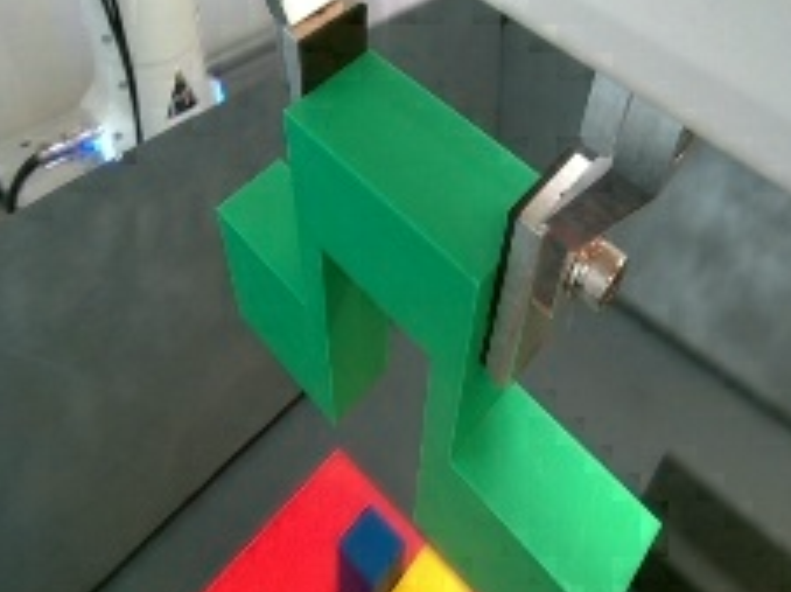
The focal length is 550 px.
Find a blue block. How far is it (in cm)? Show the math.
Position in the image: (372, 551)
Opposite edges: (341, 563), (400, 563)
Apparent size = 400 − 341 = 59 px
Actual size ≈ 3.5 cm
Distance from the camera = focal length × actual size / apparent size = 550 × 3.5 / 59 = 32.6 cm
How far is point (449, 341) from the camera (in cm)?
13.1
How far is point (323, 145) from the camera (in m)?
0.137
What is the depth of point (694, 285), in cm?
57.3
